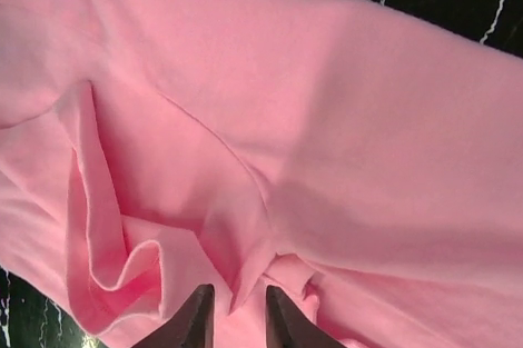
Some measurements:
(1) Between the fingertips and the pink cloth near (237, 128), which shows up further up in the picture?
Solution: the pink cloth near (237, 128)
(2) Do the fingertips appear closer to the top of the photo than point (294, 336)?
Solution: yes
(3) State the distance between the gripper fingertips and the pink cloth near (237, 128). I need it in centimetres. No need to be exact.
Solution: roughly 8 cm
